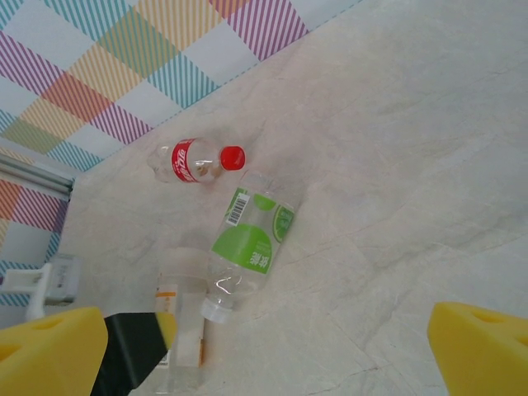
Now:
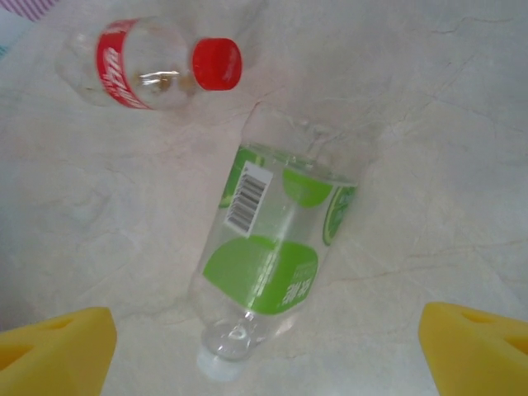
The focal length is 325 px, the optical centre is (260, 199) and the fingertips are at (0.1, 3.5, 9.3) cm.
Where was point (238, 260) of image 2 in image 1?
[230, 237]
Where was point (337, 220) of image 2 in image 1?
[282, 226]
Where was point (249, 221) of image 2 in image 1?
[237, 218]
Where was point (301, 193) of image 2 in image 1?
[261, 204]
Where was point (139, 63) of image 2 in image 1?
[194, 156]
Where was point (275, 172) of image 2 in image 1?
[250, 195]
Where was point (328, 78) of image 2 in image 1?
[286, 166]
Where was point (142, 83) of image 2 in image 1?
[194, 164]
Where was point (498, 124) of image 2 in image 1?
[353, 180]
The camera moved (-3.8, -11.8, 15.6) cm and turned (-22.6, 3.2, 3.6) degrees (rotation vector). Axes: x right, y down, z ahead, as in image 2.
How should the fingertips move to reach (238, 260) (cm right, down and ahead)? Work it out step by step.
In image 1: (230, 237)
Lens distortion: small
With the camera's turn undone = (230, 237) rotated by (22.6, -3.2, -3.6) degrees = (208, 109)
Parallax in y = 109 - 260 = -151 px
Pixels from centre = 109 - 199 = -90 px
Depth = (focal length × move down - pixels from centre × move ahead) / parallax = (325 × (-11.8) - (-90) × 15.6) / (-151) = (-3835 - (-1404)) / (-151) = -2431 / (-151) = 16.1 cm
Right of the camera = (x - centre x) × depth / focal length = (238 - 260) × 16.1 / 325 = -1.1 cm
Down from the camera = (y - centre y) × depth / focal length = (260 - 199) × 16.1 / 325 = 3.0 cm
Offset = (right, down, depth) - fingertips = (-1.1, 3.0, 16.1) - (0.1, 3.5, 9.3) = (-1.2, -0.5, 6.8) cm
Between the fingers? no
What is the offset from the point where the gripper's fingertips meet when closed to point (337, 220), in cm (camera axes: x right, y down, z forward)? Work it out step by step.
In image 1: (282, 226)
Lens distortion: small
With the camera's turn undone = (282, 226) rotated by (22.6, -3.2, -3.6) degrees = (262, 94)
Parallax in y = 94 - 220 = -126 px
Pixels from centre = 94 - 199 = -105 px
Depth = (focal length × move down - pixels from centre × move ahead) / parallax = (325 × (-11.8) - (-105) × 15.6) / (-126) = (-3835 - (-1638)) / (-126) = -2197 / (-126) = 17.4 cm
Right of the camera = (x - centre x) × depth / focal length = (337 - 260) × 17.4 / 325 = 4.1 cm
Down from the camera = (y - centre y) × depth / focal length = (220 - 199) × 17.4 / 325 = 1.1 cm
Offset = (right, down, depth) - fingertips = (4.1, 1.1, 17.4) - (0.1, 3.5, 9.3) = (4.0, -2.4, 8.1) cm
Between the fingers? no
